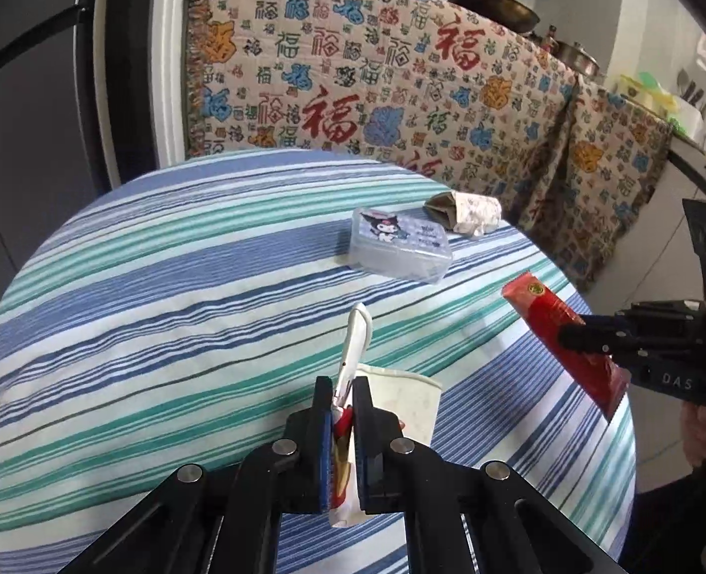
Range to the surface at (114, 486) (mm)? 100
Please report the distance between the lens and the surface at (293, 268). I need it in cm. 24.8
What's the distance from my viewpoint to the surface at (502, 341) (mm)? 236
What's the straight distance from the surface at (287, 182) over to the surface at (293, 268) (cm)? 16.3
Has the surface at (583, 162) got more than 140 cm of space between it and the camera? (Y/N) N
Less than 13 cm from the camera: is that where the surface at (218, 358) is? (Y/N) N
